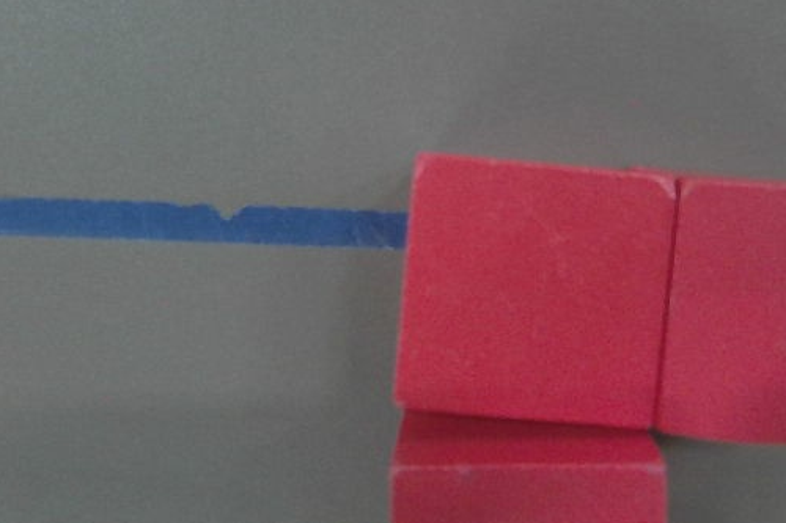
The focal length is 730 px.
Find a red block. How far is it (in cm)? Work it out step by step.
Position in the image: (536, 288)
Edges: (404, 280), (664, 303)
Span in the image = √((664 - 404)² + (303 - 280)²) = 261 px
Real span ≈ 5.1 cm
Distance from the camera = focal length · real span / span in the image = 730 · 5.1 / 261 = 14.3 cm
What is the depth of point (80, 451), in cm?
19.0
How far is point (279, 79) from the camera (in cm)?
18.8
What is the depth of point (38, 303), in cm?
18.8
